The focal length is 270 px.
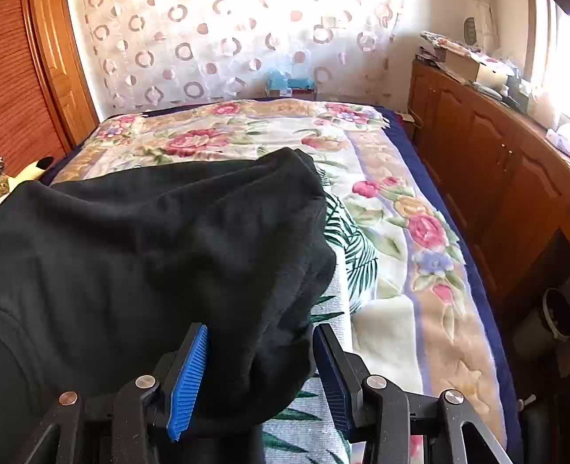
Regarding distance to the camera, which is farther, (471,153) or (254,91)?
(254,91)

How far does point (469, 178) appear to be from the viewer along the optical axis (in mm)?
1083

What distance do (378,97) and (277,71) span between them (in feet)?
2.386

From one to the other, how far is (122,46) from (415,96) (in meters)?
2.050

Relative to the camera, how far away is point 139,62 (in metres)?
1.605

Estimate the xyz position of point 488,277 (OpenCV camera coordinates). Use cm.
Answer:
(87.8, 15.5, 95.8)

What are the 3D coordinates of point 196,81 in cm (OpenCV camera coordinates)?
(-59.9, -111.0, 174.9)

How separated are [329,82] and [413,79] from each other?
1.915 feet

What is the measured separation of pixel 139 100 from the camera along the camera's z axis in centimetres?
180.7

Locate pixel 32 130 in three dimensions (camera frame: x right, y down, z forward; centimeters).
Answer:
(-103.5, -48.6, 76.5)

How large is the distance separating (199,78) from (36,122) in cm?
121.5

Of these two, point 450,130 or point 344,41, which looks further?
point 344,41

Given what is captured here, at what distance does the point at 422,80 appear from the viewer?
136.9cm

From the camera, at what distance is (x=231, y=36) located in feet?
5.074

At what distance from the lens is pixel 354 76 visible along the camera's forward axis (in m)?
1.712

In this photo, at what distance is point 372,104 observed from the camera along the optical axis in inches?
72.14

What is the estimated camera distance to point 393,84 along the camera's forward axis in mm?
1718

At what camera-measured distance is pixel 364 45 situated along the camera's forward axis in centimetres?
155.5

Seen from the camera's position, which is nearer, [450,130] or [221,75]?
[450,130]

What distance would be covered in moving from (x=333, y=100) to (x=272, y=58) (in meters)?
0.514

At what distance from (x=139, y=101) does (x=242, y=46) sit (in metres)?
0.899
